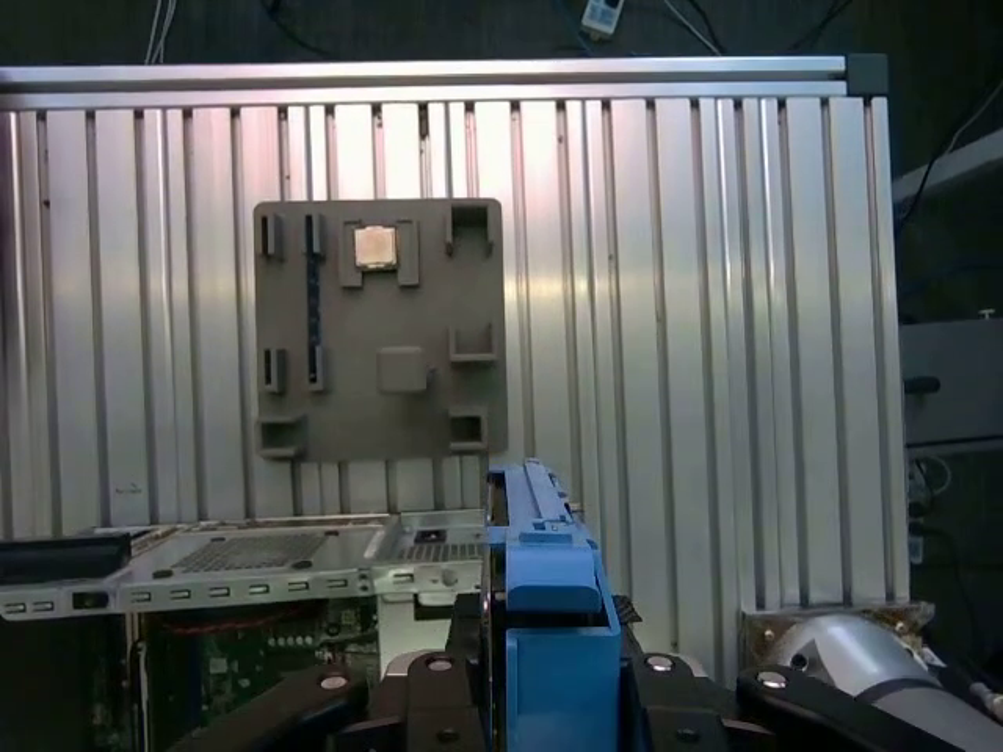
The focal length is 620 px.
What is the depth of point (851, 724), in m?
0.099
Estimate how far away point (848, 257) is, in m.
0.550
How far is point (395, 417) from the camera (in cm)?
52.4
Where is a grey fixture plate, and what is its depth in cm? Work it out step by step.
Location: (381, 301)
Edge pixels: (378, 202), (383, 458)
Size in pixels = √((383 - 378)² + (458 - 202)²) = 256 px
Real size ≈ 21.6 cm
Depth = focal length · real size / size in pixels = 620 · 21.6 / 256 = 52.3 cm
